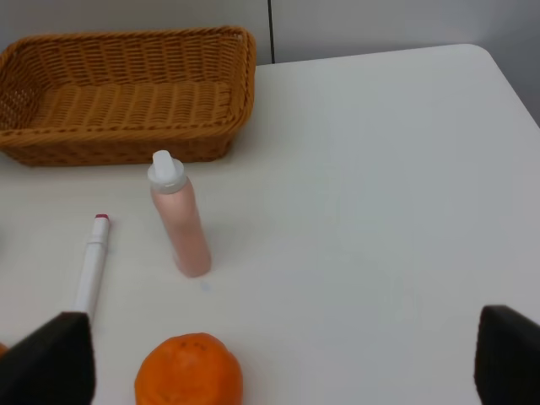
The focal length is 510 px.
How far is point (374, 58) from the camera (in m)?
0.667
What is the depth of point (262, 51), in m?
0.709
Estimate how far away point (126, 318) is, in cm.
42.8
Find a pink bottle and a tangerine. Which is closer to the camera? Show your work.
Pink bottle: at (179, 215), depth: about 37.4 cm
Tangerine: at (190, 371), depth: about 33.8 cm
Comparison: 33.8 < 37.4
Closer: tangerine
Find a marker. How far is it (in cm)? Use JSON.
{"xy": [91, 262], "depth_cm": 45.5}
